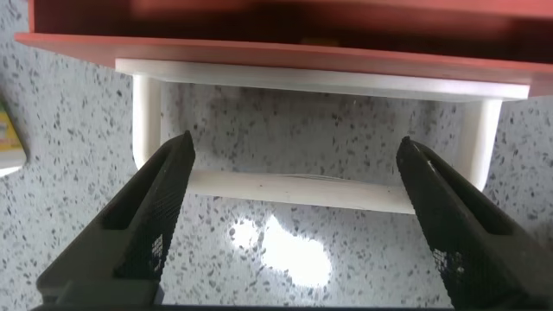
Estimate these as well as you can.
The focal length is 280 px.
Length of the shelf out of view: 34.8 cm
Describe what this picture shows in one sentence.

Two black gripper fingers are on either side of a white handle attached to a reddish object, above a speckled grey surface.

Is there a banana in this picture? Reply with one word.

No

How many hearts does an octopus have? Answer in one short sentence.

An octopus has three hearts.

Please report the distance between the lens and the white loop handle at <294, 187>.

12.5 centimeters

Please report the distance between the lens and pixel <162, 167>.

9.5 centimeters

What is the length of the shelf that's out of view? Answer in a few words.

34.8 cm

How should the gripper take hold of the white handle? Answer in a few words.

Close the fingers around its bar.

